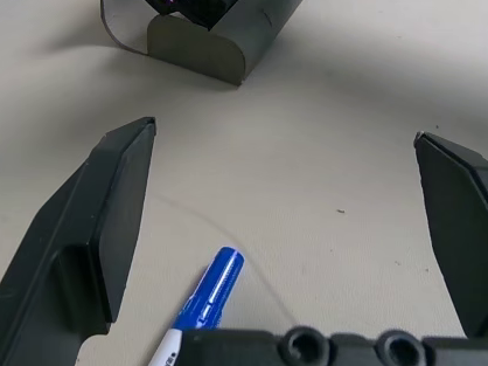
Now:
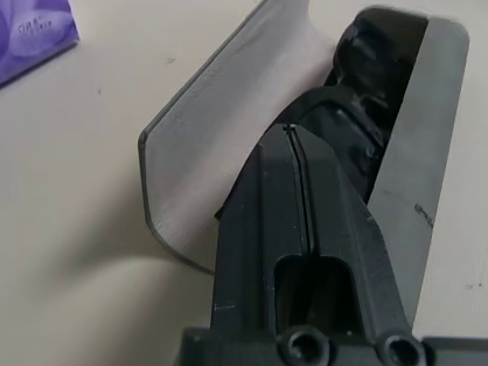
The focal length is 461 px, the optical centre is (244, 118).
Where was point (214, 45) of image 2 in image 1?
out of view
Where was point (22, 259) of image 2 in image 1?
[20, 44]
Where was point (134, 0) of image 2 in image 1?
out of view
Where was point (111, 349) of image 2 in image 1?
[76, 81]
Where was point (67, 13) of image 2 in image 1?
out of view
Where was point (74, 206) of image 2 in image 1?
[53, 23]
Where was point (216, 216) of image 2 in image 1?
[146, 28]
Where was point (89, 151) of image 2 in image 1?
out of view
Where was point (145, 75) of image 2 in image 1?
out of view
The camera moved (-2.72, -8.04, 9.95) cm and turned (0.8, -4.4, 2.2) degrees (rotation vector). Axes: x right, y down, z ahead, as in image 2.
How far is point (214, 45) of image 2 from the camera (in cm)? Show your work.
Match in image 1: out of view, so can't triangulate
Depth: about 25.3 cm
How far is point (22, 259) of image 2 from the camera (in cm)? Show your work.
Match in image 1: (20, 44)
Lens distortion: small
Corrected for the turn = (20, 44) rotated by (-0.8, 4.4, -2.2) degrees = (60, 61)
Shift in y = 61 - 259 = -198 px
Pixels from centre = 61 - 118 = -57 px
Depth = (focal length * move down - pixels from centre * move ahead) / shift = (461 * (-8.04) - (-57) * 9.95) / (-198) = (-3706.44 - (-567.15)) / (-198) = -3139.29 / (-198) = 15.9 cm
